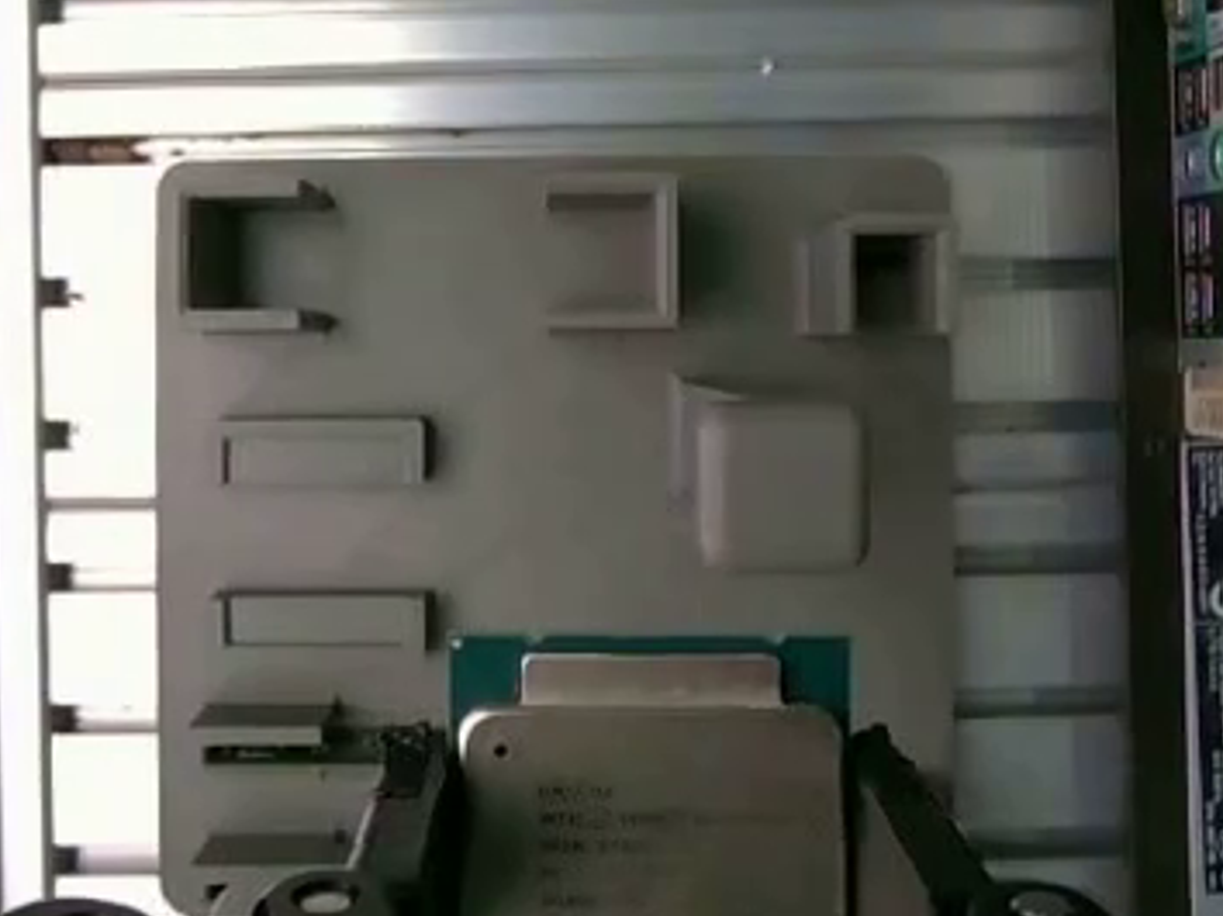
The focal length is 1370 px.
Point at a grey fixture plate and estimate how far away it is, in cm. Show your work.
Location: (561, 357)
Edges: (161, 539), (948, 527)
Apparent span = √((948 − 161)² + (539 − 527)²) = 787 px
True span ≈ 21.5 cm
Distance from the camera = focal length × true span / apparent span = 1370 × 21.5 / 787 = 37.4 cm
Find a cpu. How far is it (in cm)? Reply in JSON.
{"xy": [651, 876], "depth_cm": 14.9}
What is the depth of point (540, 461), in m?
0.374
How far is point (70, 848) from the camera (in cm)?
38.3
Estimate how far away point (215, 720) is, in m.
0.359
